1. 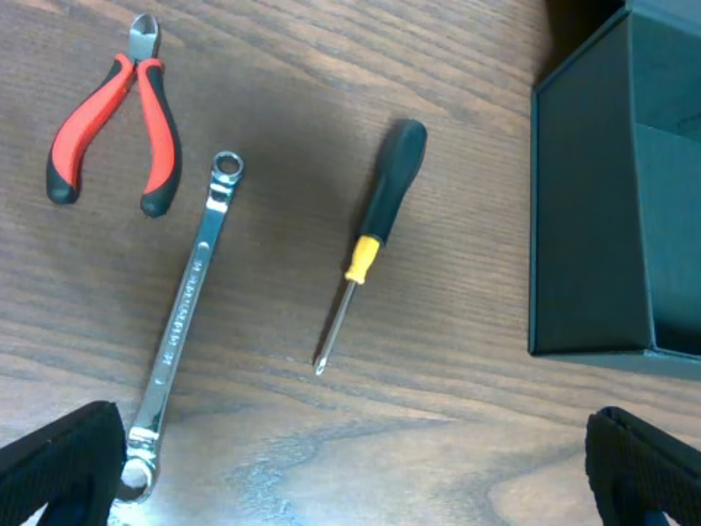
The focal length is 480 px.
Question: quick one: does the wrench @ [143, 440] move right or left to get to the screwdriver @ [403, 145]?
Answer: Right.

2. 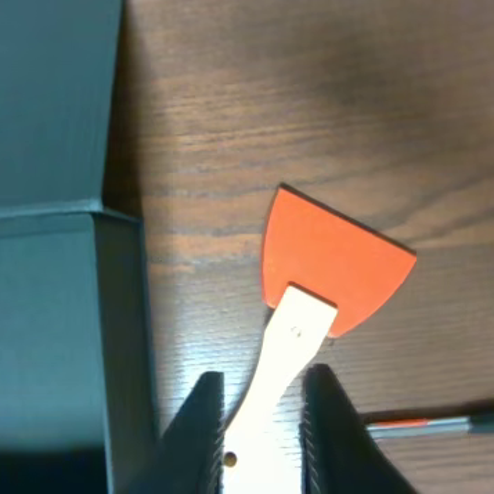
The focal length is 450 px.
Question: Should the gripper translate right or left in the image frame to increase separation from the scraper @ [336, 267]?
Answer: Left.

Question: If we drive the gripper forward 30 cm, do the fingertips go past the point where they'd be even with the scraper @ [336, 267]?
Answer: Yes.

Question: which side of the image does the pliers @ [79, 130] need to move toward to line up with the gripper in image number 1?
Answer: Right.

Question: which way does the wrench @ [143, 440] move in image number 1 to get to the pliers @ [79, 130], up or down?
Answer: Up.

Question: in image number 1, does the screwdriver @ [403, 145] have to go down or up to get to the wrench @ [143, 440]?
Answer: Down.

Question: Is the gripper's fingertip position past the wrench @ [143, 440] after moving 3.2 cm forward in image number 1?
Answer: No.

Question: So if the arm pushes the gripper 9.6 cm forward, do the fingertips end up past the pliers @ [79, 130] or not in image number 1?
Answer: No.

